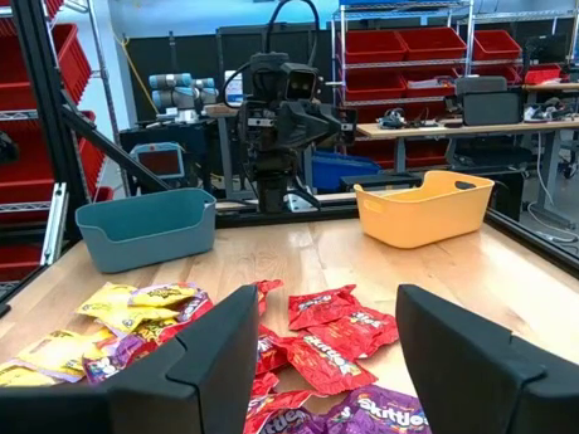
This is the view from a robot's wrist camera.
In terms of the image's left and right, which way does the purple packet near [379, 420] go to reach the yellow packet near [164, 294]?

left

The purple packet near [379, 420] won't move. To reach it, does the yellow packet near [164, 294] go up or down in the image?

down

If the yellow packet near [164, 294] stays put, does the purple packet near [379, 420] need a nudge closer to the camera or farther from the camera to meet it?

farther

